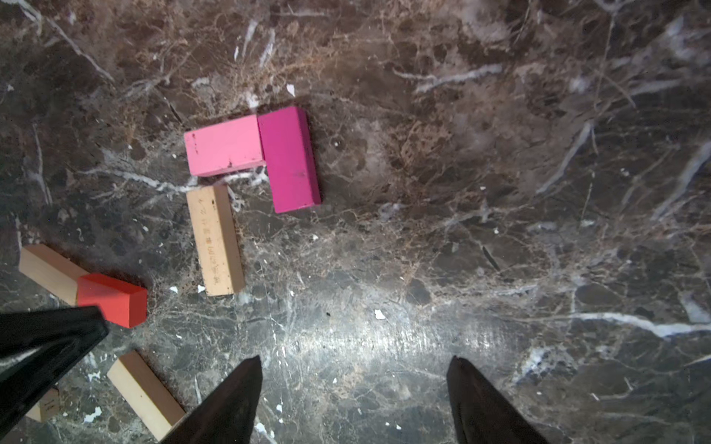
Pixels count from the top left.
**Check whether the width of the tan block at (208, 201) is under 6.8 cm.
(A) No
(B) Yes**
B

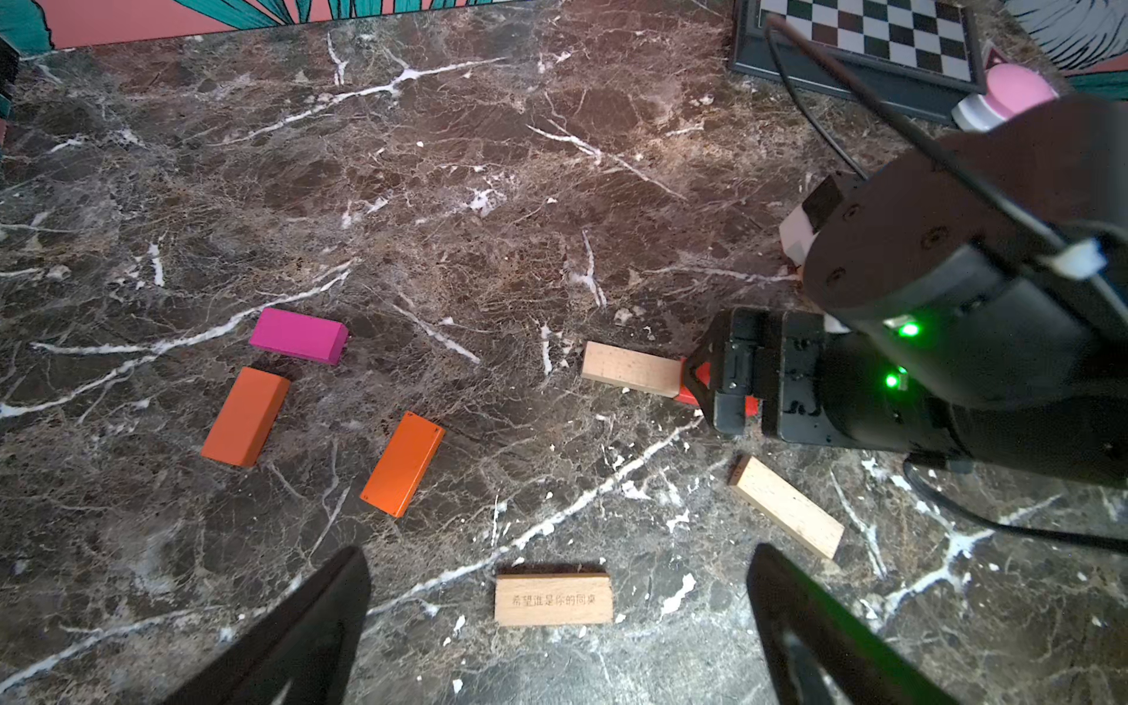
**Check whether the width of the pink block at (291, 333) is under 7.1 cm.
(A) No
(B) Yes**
B

